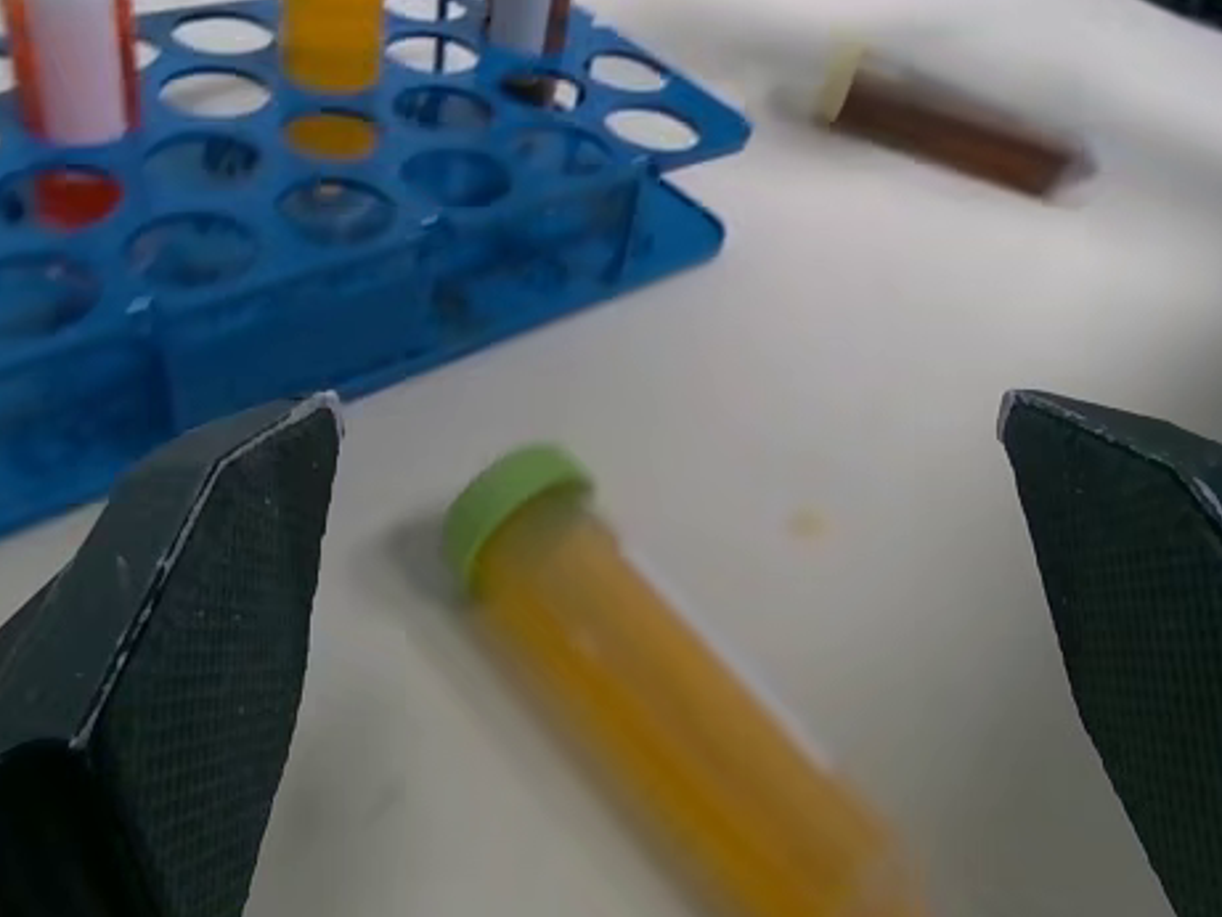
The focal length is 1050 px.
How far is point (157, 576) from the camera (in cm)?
6.5
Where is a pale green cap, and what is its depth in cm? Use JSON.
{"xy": [531, 473], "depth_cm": 20.7}
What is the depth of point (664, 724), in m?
0.180
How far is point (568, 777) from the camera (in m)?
0.185
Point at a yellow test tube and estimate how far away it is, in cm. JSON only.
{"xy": [772, 838], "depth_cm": 16.7}
